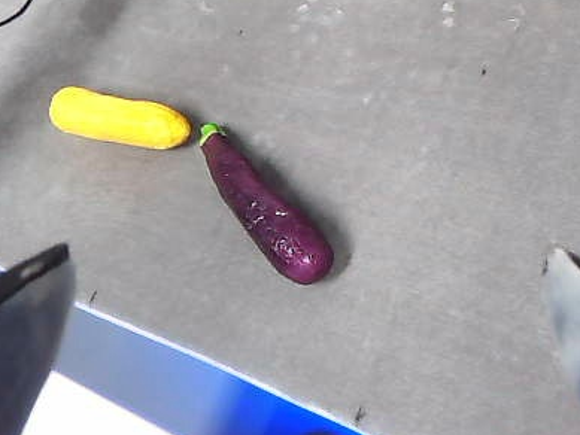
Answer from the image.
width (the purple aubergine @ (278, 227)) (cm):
3
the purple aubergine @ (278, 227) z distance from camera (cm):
44
